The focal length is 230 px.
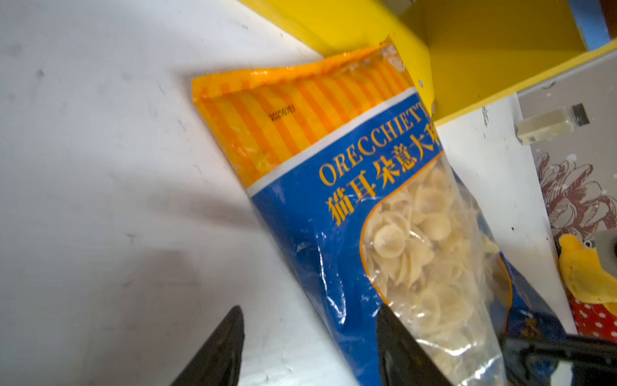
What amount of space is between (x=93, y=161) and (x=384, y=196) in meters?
0.14

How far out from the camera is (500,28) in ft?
0.77

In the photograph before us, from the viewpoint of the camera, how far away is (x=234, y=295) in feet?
0.40

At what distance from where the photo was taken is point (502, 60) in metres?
0.23

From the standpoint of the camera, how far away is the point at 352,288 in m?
0.12

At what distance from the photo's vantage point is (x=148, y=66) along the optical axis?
0.383 ft

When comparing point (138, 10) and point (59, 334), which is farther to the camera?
point (138, 10)

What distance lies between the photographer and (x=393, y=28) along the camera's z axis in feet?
0.84

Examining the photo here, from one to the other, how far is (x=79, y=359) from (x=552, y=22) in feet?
1.25

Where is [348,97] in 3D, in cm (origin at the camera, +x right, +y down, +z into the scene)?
(2.6, -5.7, 14.4)

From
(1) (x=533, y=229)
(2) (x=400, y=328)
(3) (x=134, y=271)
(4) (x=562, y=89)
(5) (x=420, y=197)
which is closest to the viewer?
(2) (x=400, y=328)

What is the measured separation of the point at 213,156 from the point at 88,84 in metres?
0.06

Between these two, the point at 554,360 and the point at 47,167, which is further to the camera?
the point at 554,360

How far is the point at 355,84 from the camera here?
149mm

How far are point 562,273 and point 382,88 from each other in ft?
2.06

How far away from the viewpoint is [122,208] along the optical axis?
3.99 inches

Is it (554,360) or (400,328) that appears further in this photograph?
(554,360)

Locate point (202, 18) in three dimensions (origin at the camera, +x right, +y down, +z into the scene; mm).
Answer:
(-66, -101, 138)

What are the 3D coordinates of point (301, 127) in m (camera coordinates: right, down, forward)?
(-0.004, -0.035, 0.129)

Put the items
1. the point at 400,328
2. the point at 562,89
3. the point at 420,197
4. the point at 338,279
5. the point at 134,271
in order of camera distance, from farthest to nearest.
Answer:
the point at 562,89 > the point at 420,197 > the point at 338,279 > the point at 134,271 > the point at 400,328

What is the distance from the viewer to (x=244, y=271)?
0.13 metres

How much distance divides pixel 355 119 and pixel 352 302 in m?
0.10
